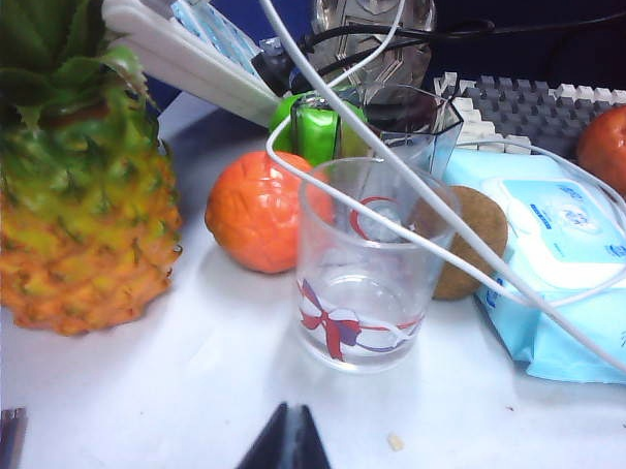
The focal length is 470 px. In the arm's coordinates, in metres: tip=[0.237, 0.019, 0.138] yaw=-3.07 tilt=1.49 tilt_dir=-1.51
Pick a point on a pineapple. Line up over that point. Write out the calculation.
Pineapple: pixel (77, 180)
Spot straight below the gripper: below the picture
Error right in the picture ~ -0.101 m
Error up in the picture ~ 0.118 m
Picture right, in the arm's axes = (cos(yaw), sin(yaw)) = (cos(-3.07), sin(-3.07)) = (-0.997, -0.072)
Picture up, in the arm's axes = (-sin(yaw), cos(yaw)) = (0.072, -0.997)
Move = error right * picture right + error up * picture up = -0.101 * (-0.997, -0.072) + 0.118 * (0.072, -0.997) = (0.109, -0.110) m
Target = tip + move = (0.237, 0.019) + (0.109, -0.110) = (0.346, -0.091) m
Length of the move = sqrt(0.109**2 + (-0.110)**2) = 0.155 m
Lined up already (within 0.02 m)? 0.155 >= 0.02, so no
